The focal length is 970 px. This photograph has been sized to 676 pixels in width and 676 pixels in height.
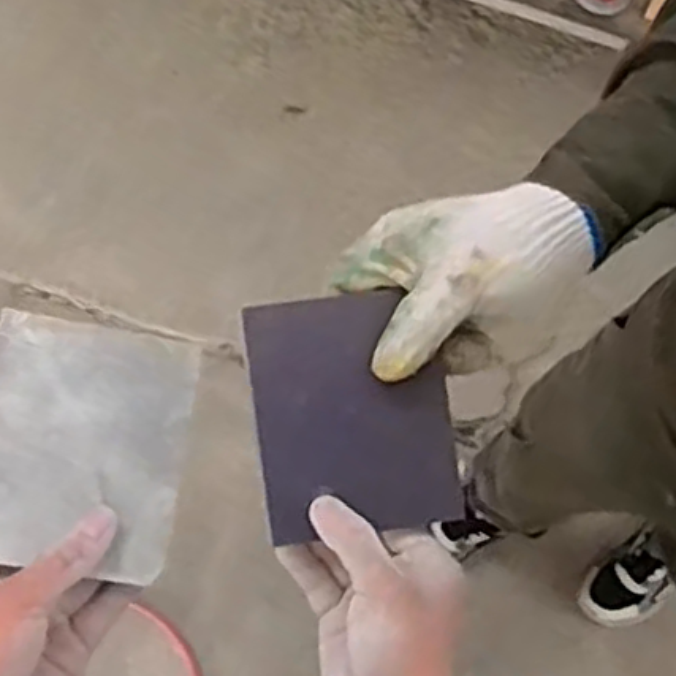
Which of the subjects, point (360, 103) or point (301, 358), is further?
point (360, 103)

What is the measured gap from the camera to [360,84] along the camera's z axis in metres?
1.715

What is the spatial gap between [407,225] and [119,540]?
208 mm

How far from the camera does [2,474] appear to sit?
44.5cm

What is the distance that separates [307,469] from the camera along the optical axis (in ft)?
1.540

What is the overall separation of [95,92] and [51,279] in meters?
0.356

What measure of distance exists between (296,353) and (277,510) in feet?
0.254

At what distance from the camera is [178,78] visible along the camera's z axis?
5.603 feet

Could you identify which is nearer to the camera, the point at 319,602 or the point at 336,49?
the point at 319,602

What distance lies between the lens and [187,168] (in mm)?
1667

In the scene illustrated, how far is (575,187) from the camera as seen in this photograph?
0.486m

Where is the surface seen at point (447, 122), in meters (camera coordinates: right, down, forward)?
(0.183, -0.362, 1.658)

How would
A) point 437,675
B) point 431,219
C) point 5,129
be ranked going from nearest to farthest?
point 437,675 < point 431,219 < point 5,129

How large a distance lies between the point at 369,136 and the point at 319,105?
113 millimetres

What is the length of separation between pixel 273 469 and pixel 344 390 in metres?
0.052

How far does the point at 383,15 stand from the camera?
1764 mm

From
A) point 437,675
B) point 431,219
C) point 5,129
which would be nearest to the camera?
point 437,675

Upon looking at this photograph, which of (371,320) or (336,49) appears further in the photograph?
(336,49)

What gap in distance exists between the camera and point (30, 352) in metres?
0.458

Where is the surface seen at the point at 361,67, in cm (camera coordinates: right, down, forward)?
(4.1, -47.6, 172.8)

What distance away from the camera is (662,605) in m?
1.394

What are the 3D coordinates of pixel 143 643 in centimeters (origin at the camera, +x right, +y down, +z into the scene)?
(-28.7, 44.9, 139.3)

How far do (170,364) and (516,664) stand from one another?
1.103 m
